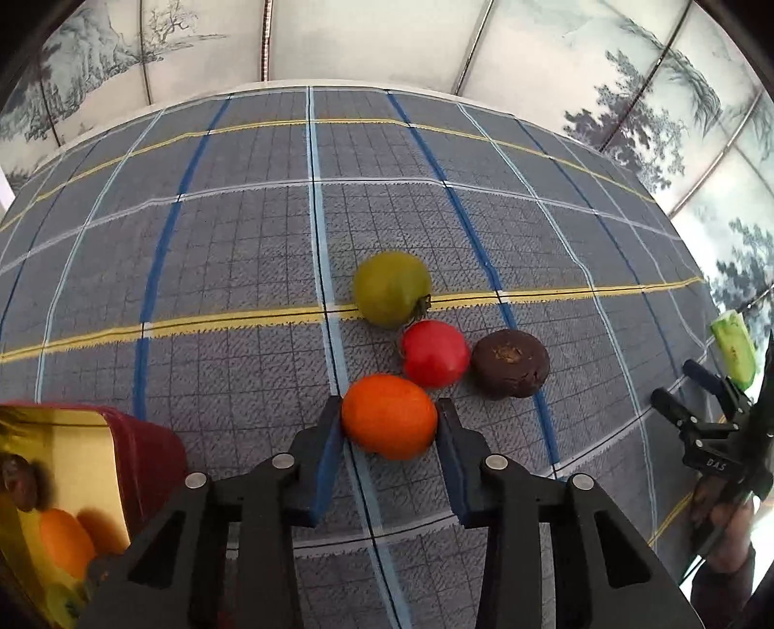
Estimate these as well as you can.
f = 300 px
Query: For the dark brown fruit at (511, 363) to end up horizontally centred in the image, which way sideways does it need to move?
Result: left
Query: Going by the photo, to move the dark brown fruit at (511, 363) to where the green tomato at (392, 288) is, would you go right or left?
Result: left
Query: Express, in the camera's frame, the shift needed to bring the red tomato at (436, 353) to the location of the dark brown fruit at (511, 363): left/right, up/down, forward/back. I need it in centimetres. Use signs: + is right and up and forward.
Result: [3.6, -0.6, 0.7]
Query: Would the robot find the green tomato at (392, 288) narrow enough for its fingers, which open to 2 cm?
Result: No.
